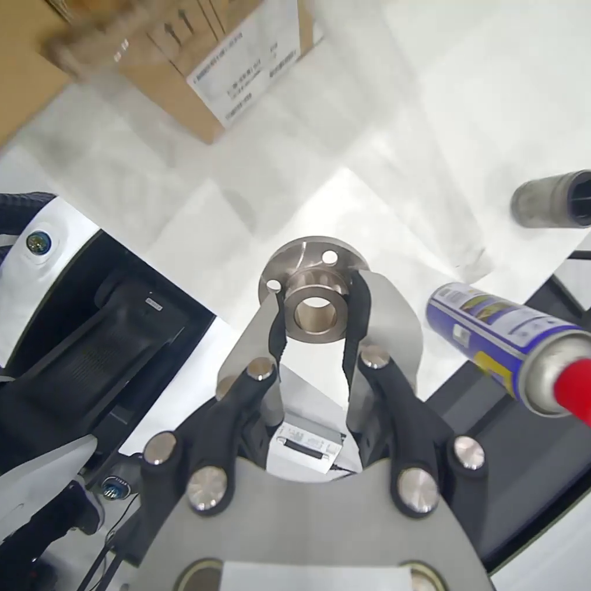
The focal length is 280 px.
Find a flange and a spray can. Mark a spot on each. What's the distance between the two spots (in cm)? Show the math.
Flange: pixel (313, 278), depth ≈ 12.8 cm
Spray can: pixel (507, 340), depth ≈ 19.5 cm
Gap in the image plane ≈ 14.3 cm
Depth gap = 19.5 − 12.8 = 6.7 cm
Straight-line distance = √(gap in the image plane² + depth gap²) = √(14.3² + 6.7²) = 15.8 cm
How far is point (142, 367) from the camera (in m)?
0.61
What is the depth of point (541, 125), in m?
0.28
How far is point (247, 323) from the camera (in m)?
0.33
